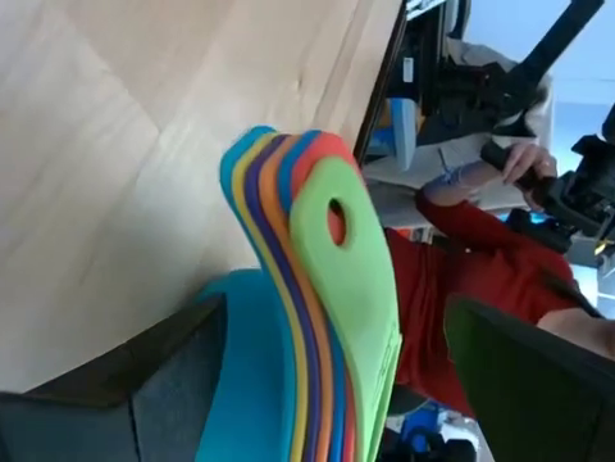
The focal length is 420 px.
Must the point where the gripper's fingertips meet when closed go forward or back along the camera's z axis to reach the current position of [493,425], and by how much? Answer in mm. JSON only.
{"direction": "back", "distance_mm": 26}

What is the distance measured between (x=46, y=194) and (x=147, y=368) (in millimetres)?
52

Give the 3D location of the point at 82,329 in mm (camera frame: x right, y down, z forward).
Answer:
(-60, 26, 108)

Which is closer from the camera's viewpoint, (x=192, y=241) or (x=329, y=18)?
(x=192, y=241)

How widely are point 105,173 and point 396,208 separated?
45.50 inches

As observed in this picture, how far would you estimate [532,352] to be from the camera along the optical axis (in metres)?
0.07

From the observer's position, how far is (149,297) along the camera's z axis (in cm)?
13.1

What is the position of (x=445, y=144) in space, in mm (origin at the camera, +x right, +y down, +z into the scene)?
(374, -235, 1141)

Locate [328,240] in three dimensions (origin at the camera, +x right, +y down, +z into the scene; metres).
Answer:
(0.004, 0.002, 0.090)

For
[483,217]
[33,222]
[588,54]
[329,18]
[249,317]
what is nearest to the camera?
[33,222]

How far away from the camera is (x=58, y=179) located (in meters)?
0.09

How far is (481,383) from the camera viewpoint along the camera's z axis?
0.09 meters

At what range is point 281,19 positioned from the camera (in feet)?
0.59

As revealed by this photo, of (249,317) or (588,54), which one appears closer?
(249,317)

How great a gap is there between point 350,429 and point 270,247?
0.06 meters

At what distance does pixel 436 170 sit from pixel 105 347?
1.10m

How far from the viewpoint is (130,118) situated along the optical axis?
0.11 metres

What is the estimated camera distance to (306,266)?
3.38 inches

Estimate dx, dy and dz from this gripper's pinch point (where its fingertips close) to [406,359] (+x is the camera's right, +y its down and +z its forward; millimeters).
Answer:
(174, 216, 652)

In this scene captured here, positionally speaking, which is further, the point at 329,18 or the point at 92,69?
the point at 329,18

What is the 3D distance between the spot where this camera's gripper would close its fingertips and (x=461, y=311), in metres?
0.03

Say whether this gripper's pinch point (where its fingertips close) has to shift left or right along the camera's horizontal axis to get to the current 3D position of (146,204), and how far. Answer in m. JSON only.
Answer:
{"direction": "left", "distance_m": 0.055}

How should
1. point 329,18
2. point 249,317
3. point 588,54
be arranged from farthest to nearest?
point 588,54, point 329,18, point 249,317

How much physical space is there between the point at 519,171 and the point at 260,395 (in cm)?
64.5

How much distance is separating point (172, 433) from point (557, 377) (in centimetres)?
6.5

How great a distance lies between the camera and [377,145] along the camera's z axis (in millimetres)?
984

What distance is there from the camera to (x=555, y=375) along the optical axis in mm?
67
